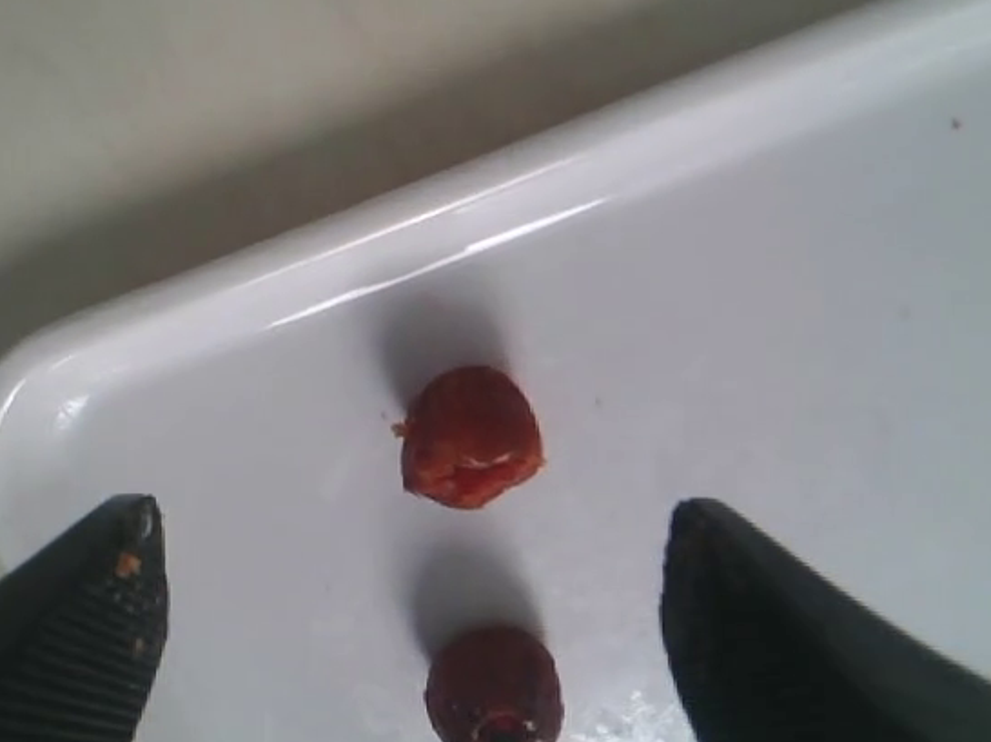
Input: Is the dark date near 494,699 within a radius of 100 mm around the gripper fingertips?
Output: yes
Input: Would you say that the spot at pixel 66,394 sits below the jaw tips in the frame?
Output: no
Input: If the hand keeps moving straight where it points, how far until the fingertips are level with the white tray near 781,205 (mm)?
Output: 65 mm
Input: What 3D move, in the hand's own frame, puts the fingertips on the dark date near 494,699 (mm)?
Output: right: 17 mm, then down: 63 mm, then forward: 39 mm
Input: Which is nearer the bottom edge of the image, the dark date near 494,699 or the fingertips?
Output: the dark date near 494,699
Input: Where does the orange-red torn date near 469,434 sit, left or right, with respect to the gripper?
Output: right
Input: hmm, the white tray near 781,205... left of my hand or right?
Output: right
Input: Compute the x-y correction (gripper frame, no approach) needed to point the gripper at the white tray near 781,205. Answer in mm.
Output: right: 71 mm, then up: 31 mm
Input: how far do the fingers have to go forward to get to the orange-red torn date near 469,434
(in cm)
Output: 4.2 cm
